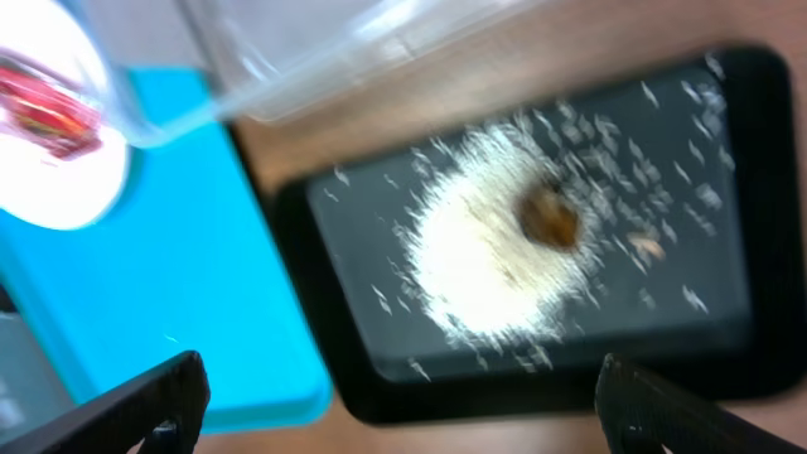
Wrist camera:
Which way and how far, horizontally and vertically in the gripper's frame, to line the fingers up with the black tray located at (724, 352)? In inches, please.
7.7 inches right and 3.9 inches down

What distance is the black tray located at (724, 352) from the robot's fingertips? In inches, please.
around 9.8 inches

